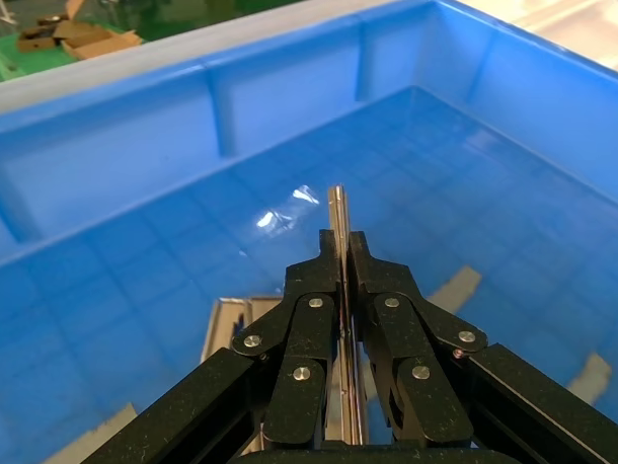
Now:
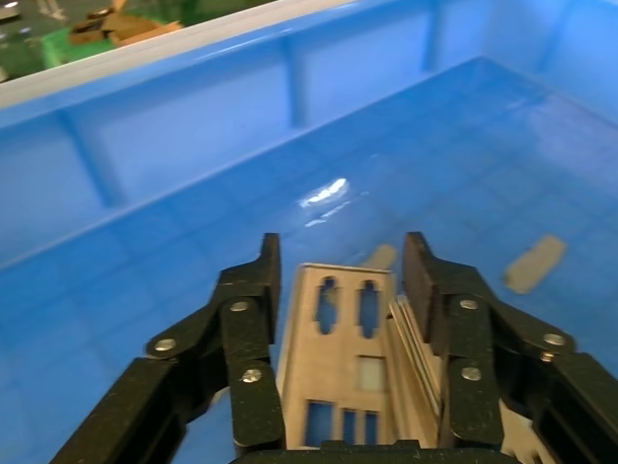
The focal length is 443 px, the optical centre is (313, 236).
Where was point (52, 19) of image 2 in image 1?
[1, 23]
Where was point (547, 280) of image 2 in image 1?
[463, 311]
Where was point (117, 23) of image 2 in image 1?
[69, 31]
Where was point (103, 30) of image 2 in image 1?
[55, 38]
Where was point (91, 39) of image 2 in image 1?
[42, 46]
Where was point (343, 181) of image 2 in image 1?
[271, 213]
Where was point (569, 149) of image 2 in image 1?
[492, 179]
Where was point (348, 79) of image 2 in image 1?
[277, 109]
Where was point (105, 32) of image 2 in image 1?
[57, 40]
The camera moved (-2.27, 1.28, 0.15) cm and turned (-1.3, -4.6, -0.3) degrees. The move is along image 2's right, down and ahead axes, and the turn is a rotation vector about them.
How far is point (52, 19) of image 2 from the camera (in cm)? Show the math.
Match in image 1: (1, 23)
Lens distortion: small
With the camera's turn undone = (1, 23) rotated by (1.3, 4.6, 0.3) degrees = (50, 20)
Shift in x = 50 - 52 = -2 px, too small to triangulate
Depth ≈ 336.0 cm
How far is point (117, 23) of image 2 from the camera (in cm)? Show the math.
Match in image 1: (69, 31)
Lens distortion: small
With the camera's turn undone = (69, 31) rotated by (1.3, 4.6, 0.3) degrees = (112, 26)
Shift in x = 112 - 117 = -5 px, too small to triangulate
Depth ≈ 217.2 cm
